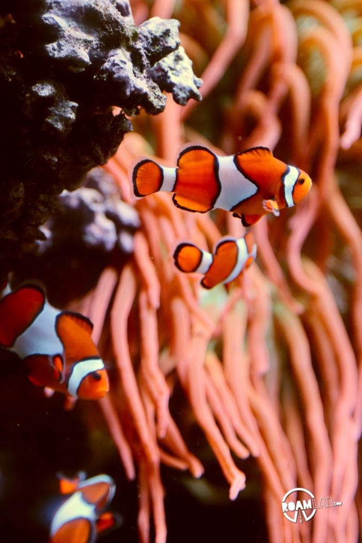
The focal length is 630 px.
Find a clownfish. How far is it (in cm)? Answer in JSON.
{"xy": [224, 182], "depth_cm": 28.2}
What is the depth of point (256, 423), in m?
0.371
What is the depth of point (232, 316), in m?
0.397
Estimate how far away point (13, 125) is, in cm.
27.3
